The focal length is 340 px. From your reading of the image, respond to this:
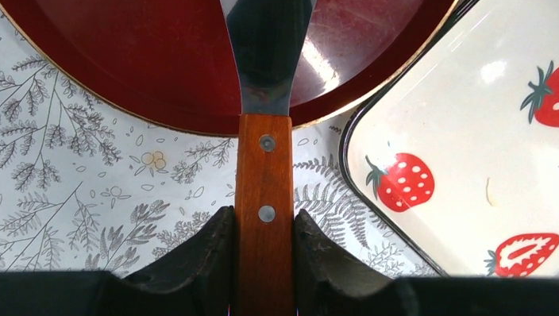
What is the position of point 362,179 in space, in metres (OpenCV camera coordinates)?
(0.062, 0.016, 0.256)

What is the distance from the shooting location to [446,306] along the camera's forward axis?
1.27 inches

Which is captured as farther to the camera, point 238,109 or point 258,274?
point 238,109

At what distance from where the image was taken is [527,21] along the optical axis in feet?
0.794

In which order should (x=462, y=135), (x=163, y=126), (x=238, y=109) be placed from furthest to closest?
1. (x=462, y=135)
2. (x=238, y=109)
3. (x=163, y=126)

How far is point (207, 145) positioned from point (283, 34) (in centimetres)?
14.5

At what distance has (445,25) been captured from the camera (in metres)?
0.227

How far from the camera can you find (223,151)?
25.2 centimetres

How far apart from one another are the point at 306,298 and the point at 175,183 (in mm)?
193

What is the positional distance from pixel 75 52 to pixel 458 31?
254mm

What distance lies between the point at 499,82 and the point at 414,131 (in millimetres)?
69

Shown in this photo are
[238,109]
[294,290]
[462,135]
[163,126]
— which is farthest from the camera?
[462,135]

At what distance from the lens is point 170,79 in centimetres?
23.2

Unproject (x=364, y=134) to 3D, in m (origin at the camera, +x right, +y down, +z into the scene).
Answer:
(0.061, -0.017, 0.251)

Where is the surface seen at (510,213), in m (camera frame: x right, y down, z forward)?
(0.192, 0.047, 0.286)

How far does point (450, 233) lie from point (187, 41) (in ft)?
0.836

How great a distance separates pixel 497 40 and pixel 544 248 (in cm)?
18.7

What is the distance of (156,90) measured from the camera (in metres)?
0.232

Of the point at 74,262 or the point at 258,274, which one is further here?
the point at 74,262

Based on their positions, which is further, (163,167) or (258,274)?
(163,167)

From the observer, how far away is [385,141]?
258mm

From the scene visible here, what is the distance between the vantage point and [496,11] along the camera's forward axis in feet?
0.782

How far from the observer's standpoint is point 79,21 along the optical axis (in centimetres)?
21.6
